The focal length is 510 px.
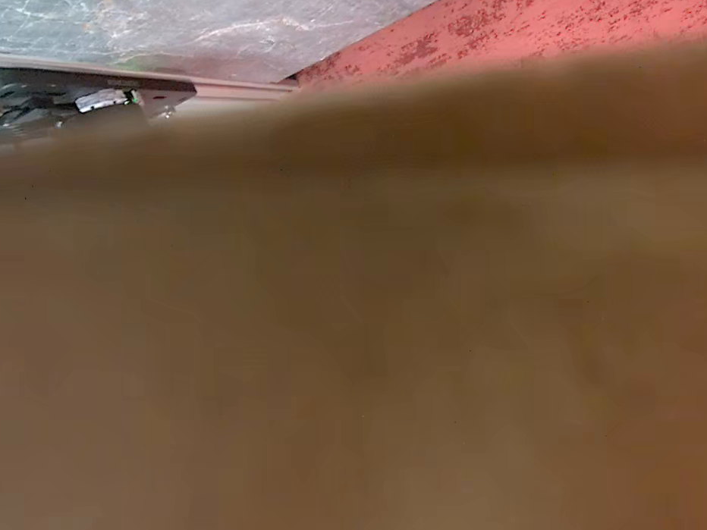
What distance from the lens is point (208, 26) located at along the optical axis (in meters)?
0.455

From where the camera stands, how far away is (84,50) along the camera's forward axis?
16.64 inches

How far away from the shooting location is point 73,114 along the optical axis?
479 mm

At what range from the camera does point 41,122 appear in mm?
462

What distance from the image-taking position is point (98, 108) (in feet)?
1.603

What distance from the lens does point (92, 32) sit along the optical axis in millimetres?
398

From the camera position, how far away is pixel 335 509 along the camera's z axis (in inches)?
3.47

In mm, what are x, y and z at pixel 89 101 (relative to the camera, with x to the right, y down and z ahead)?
(-205, -126, 477)

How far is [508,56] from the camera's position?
0.659 meters

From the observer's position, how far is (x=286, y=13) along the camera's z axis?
48.5cm
